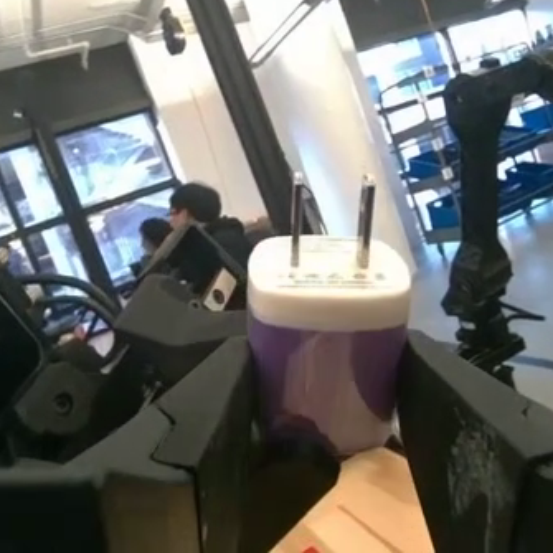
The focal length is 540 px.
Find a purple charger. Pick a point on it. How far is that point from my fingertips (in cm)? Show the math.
Where the fingertips would meet: at (328, 354), depth: about 11.0 cm
Purple charger: at (324, 330), depth: about 9.3 cm
Ahead = object depth - fingertip depth = 9.3 - 11.0 = -1.7 cm
Right of the fingertips: about -0.2 cm
Down from the fingertips: about -0.7 cm
Distance = sqrt(ahead^2 + right^2 + down^2) = sqrt((-1.7)^2 + (-0.2)^2 + (-0.7)^2) = 1.8 cm
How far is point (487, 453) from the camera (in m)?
0.07
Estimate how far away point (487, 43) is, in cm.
496.7
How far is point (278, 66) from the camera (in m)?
4.54
